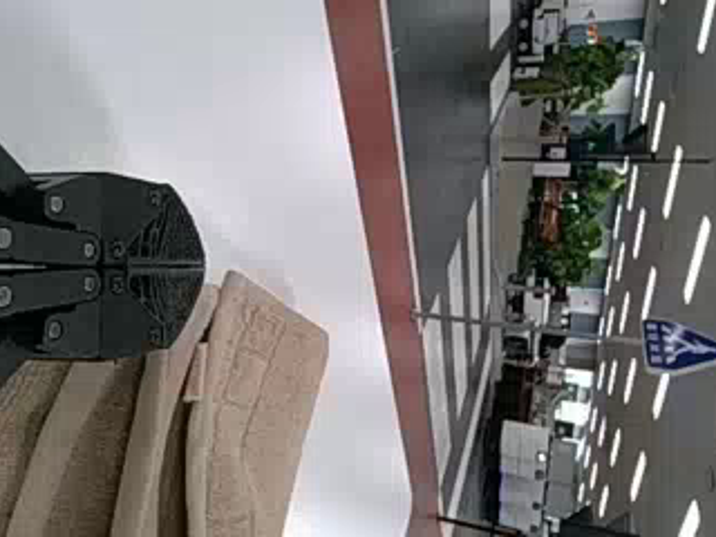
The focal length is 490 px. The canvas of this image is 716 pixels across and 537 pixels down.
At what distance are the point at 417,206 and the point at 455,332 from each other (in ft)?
6.544

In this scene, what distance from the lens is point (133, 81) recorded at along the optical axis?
24.4cm

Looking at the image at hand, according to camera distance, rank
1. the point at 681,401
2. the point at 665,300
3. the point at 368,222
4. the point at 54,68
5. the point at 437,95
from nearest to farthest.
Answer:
1. the point at 54,68
2. the point at 368,222
3. the point at 437,95
4. the point at 681,401
5. the point at 665,300

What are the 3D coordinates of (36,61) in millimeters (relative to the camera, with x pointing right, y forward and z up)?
(-134, 201, 86)

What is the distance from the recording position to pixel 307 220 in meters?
0.413

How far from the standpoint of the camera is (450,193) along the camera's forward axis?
462.6cm

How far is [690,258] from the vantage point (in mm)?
6581

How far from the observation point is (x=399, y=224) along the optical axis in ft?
11.148

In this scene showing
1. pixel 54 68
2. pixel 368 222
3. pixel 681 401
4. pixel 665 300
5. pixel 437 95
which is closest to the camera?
pixel 54 68

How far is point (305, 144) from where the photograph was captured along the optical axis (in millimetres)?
398

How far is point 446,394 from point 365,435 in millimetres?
4683

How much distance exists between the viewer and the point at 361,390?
56.0cm

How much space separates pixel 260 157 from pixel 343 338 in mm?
225

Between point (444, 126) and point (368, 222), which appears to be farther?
point (444, 126)

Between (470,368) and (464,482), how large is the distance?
5.038 ft

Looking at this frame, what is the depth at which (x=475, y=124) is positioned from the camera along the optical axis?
5414 mm

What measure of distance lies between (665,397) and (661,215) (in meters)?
3.527

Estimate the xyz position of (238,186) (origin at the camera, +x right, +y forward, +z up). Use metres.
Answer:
(-0.080, 0.326, 0.055)

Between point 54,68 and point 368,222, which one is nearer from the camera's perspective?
point 54,68

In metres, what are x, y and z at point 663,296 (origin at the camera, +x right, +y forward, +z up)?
(5.100, 7.968, -0.468)

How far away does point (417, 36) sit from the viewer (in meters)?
3.361

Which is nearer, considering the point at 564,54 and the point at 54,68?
the point at 54,68
